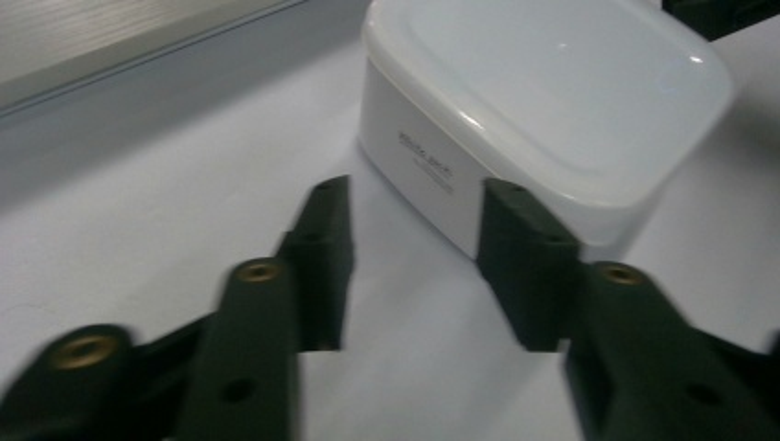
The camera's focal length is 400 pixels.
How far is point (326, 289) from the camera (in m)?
0.081
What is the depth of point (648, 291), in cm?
7.0
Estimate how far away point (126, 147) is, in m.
0.164
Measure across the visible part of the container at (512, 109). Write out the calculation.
Real span ≈ 12.6 cm
Opposite edges: (359, 129), (709, 129)
Span in the image = 709 − 359 = 350 px
